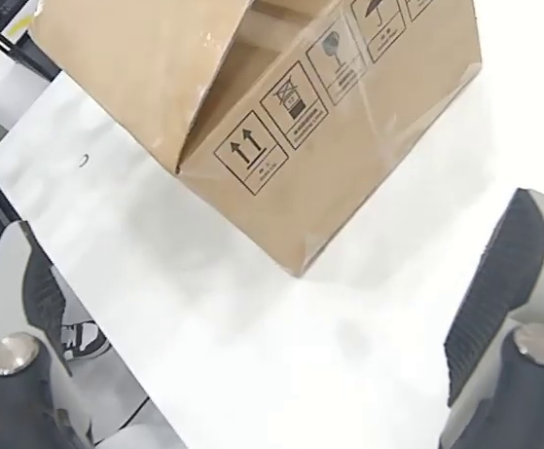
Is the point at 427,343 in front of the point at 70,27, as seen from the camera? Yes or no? Yes.
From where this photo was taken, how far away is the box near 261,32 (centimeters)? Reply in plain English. Estimated at 27.0 cm.
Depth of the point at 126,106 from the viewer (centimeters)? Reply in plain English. 28.9 cm from the camera.
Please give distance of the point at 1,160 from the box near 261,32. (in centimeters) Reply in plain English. Straight line: 56.9 cm.
